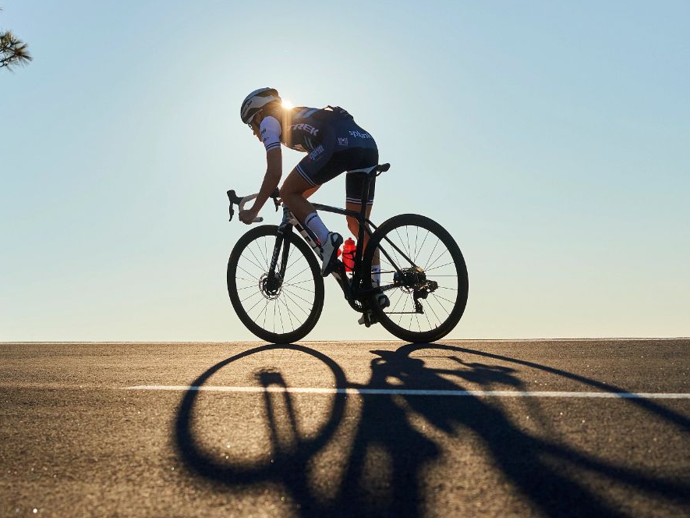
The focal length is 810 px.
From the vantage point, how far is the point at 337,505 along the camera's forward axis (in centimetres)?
242

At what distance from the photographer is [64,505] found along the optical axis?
2614 mm

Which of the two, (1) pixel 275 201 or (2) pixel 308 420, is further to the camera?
(1) pixel 275 201

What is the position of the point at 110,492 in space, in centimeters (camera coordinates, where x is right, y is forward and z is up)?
(-77, 270, -77)

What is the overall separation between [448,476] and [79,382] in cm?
310

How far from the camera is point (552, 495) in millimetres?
2371

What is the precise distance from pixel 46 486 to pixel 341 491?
3.48 feet

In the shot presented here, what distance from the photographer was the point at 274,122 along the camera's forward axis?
267 inches

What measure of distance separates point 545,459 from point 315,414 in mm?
1207

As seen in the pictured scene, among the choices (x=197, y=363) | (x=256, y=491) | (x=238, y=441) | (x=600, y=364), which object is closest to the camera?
(x=256, y=491)

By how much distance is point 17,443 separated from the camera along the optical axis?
348 centimetres

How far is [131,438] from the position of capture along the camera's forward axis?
3.41 meters

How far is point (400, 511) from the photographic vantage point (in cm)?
233

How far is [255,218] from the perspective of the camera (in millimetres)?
7110

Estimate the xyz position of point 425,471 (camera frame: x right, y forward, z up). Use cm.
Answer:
(27, 267, -70)

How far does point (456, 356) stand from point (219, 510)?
10.4ft

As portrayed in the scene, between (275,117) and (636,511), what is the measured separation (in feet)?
17.1

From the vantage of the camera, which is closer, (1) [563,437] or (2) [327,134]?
(1) [563,437]

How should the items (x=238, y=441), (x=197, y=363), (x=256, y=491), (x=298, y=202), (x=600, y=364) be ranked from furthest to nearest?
(x=298, y=202)
(x=197, y=363)
(x=600, y=364)
(x=238, y=441)
(x=256, y=491)

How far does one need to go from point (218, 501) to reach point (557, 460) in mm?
1119

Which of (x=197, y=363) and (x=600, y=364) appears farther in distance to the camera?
(x=197, y=363)

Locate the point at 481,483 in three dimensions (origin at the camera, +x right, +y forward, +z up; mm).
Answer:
(427, 2520, -701)

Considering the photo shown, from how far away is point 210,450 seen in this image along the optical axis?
3119 millimetres
